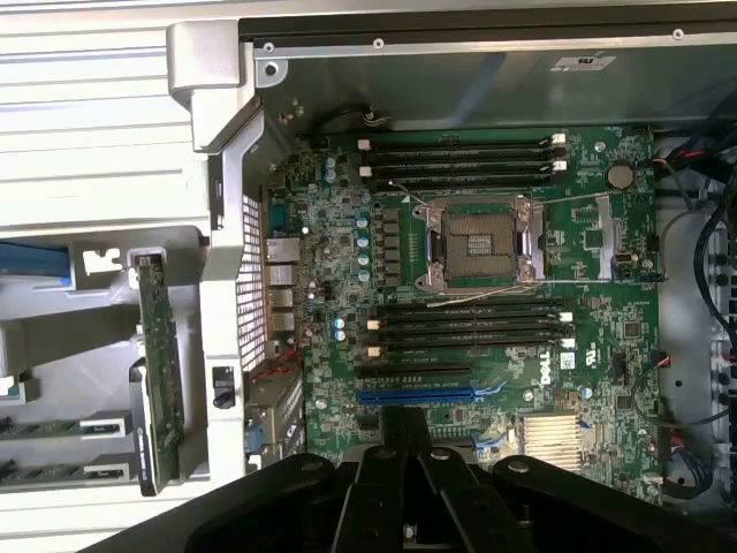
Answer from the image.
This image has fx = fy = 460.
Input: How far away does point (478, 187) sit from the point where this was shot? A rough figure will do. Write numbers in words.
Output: Three hundred fifty-three millimetres.
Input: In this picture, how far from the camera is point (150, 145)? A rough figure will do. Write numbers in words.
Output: Three hundred seventy-six millimetres.
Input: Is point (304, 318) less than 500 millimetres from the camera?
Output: Yes.
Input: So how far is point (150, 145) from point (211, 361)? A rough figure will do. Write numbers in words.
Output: Two hundred fifty-one millimetres.
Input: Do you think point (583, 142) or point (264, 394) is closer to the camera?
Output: Point (264, 394).
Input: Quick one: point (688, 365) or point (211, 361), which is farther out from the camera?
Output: Point (688, 365).
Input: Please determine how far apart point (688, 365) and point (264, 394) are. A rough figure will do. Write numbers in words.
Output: Three hundred thirty-eight millimetres.
